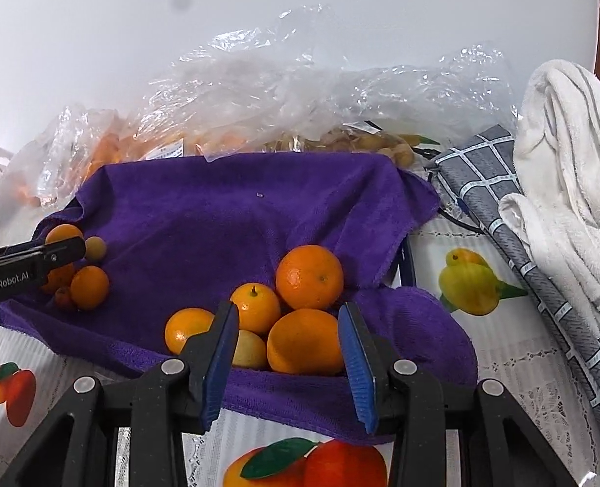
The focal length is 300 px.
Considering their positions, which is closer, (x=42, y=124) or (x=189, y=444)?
(x=189, y=444)

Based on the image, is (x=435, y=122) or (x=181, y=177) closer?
(x=435, y=122)

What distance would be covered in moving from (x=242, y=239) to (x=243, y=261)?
0.94 inches

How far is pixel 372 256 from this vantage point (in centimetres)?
19.7

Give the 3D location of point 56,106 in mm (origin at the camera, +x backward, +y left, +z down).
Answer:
(-349, 417, -231)

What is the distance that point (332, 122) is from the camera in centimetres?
26.9

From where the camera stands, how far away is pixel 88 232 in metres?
0.26

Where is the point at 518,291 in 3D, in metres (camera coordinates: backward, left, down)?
(-0.184, -0.167, 0.038)

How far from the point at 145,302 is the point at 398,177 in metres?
0.22

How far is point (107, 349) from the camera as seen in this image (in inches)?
5.55

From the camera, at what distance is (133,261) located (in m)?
0.23

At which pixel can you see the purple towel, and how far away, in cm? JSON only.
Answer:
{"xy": [233, 213], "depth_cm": 26.4}

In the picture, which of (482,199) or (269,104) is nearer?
(482,199)

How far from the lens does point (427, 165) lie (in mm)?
274

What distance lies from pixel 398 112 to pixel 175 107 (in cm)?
24.8

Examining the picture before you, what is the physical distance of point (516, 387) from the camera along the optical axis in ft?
0.44

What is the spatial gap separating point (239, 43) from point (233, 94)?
0.06 m

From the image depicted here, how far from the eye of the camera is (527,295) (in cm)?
18.0
